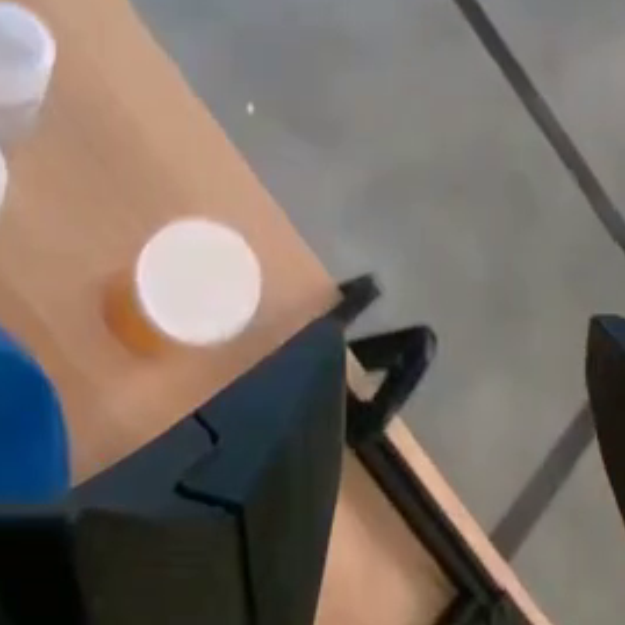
If someone slid the tiny white-capped bottle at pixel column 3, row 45 over to the round white cap at pixel column 198, row 275, would it travel up or down in the frame?
Answer:
Down.
Pretend the robot grabs the round white cap at pixel column 198, row 275 and brings it to the tiny white-capped bottle. Does the gripper carry it left or right in the frame?
Answer:
Left.
Is the round white cap at pixel column 198, row 275 narrower than 3 inches or not? Return a boolean.
Answer:
True
